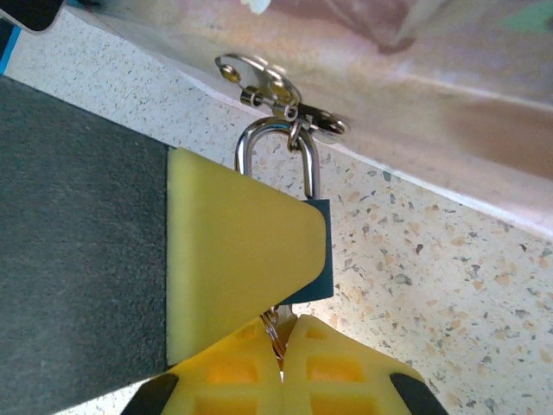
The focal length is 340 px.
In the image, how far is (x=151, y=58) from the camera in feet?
0.779

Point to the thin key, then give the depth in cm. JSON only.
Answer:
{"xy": [275, 333], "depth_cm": 8.1}

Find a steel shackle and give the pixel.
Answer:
(309, 173)

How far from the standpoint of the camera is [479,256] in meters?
0.105

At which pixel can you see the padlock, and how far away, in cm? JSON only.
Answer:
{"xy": [320, 286], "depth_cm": 8.3}

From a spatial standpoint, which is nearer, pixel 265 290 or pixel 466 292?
pixel 265 290

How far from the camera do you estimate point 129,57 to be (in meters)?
0.257

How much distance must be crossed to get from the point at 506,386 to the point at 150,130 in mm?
220

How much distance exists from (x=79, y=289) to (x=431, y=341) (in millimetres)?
103

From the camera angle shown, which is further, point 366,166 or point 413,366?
point 366,166

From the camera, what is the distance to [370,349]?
7.3 cm

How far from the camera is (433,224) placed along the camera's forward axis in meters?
0.115

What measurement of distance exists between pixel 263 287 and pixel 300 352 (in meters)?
0.019

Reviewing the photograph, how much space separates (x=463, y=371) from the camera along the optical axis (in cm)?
10.2

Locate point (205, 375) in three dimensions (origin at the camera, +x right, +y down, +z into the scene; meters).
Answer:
(-0.014, 0.032, 0.065)

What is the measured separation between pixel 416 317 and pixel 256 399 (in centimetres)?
7.4

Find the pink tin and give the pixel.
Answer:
(448, 104)

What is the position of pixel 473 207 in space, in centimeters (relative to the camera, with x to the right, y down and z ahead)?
(6.3, -0.1, 10.9)

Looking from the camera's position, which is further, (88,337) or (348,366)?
(348,366)

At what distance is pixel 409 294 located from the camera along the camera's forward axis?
0.114 m

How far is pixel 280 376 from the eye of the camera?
0.208 ft
